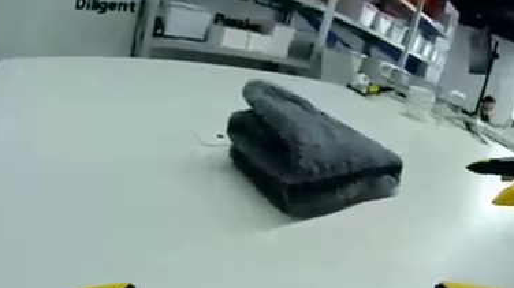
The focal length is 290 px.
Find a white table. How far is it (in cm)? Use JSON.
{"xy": [47, 190], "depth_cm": 19.0}
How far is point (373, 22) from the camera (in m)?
2.925
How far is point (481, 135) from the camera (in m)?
1.503
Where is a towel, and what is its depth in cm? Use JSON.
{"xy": [312, 148], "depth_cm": 25.7}
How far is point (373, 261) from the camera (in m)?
0.236
